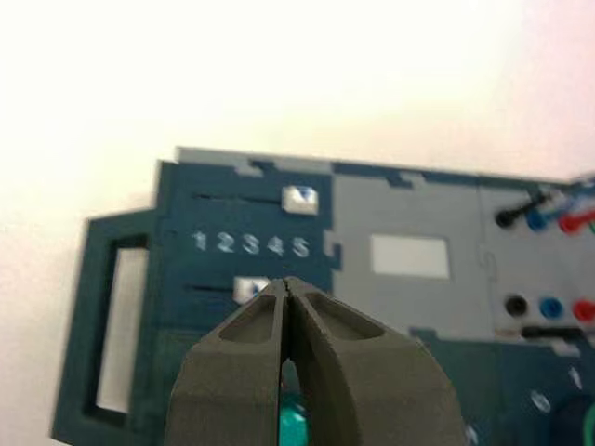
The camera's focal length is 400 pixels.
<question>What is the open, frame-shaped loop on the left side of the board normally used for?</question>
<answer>It is a handle for holding and carrying the board.</answer>
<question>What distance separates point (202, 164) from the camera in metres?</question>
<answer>0.246 m.</answer>
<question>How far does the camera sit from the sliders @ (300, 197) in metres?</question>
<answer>0.240 m.</answer>
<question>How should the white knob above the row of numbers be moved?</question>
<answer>Slide it gently along its slot</answer>
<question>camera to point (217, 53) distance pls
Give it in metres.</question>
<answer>0.373 m.</answer>
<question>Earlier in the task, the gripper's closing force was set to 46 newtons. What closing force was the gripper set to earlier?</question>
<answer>The gripper's closing force was set to 46 newtons.</answer>
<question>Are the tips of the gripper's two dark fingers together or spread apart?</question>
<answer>Together</answer>
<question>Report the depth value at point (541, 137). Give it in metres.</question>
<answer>0.413 m.</answer>
